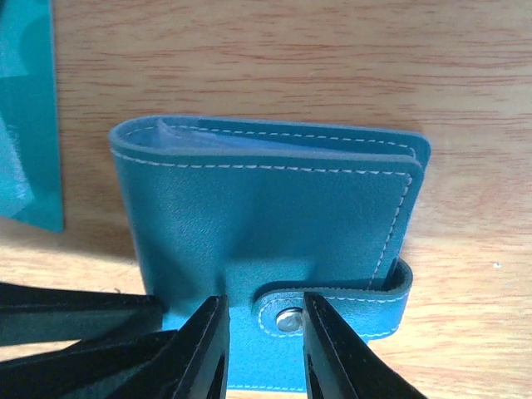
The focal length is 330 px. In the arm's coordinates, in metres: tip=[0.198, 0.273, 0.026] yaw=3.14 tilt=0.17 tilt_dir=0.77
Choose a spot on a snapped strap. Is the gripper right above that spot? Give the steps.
Snapped strap: pixel (341, 301)
Going straight down, the gripper lands at: (265, 312)
Offset right in the picture ≈ 0.022 m
Offset up in the picture ≈ 0.006 m
Picture right, in the arm's axes = (cos(yaw), sin(yaw)) = (cos(3.14), sin(3.14)) = (-1.000, 0.002)
Picture up, in the arm's axes = (-sin(yaw), cos(yaw)) = (-0.002, -1.000)
Move = offset right × picture right + offset up × picture up = 0.022 × (-1.000, 0.002) + 0.006 × (-0.002, -1.000) = (-0.022, -0.006) m
Target = tip + move = (0.198, 0.273) + (-0.022, -0.006) = (0.176, 0.267) m
Distance to move = √((-0.022)² + (-0.006)²) = 0.023 m
Lined up (within 0.02 m)? 0.023 ≥ 0.02, so no
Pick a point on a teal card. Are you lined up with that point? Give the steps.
Teal card: pixel (30, 108)
Going straight down, the gripper lands at: (265, 312)
Offset right in the picture ≈ -0.066 m
Offset up in the picture ≈ 0.054 m
Picture right, in the arm's axes = (cos(yaw), sin(yaw)) = (cos(3.14), sin(3.14)) = (-1.000, 0.002)
Picture up, in the arm's axes = (-sin(yaw), cos(yaw)) = (-0.002, -1.000)
Move = offset right × picture right + offset up × picture up = -0.066 × (-1.000, 0.002) + 0.054 × (-0.002, -1.000) = (0.066, -0.054) m
Target = tip + move = (0.198, 0.273) + (0.066, -0.054) = (0.264, 0.219) m
Distance to move = √(0.066² + (-0.054)²) = 0.085 m
Lined up (within 0.02 m)? 0.085 ≥ 0.02, so no
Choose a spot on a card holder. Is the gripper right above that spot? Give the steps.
Card holder: pixel (266, 208)
Going straight down, the gripper lands at: (265, 312)
Offset right in the picture ≈ 0.000 m
Offset up in the picture ≈ 0.036 m
Picture right, in the arm's axes = (cos(yaw), sin(yaw)) = (cos(3.14), sin(3.14)) = (-1.000, 0.002)
Picture up, in the arm's axes = (-sin(yaw), cos(yaw)) = (-0.002, -1.000)
Move = offset right × picture right + offset up × picture up = 0.000 × (-1.000, 0.002) + 0.036 × (-0.002, -1.000) = (0.000, -0.036) m
Target = tip + move = (0.198, 0.273) + (0.000, -0.036) = (0.198, 0.237) m
Distance to move = √(0.000² + (-0.036)²) = 0.036 m
Lined up (within 0.02 m)? 0.036 ≥ 0.02, so no
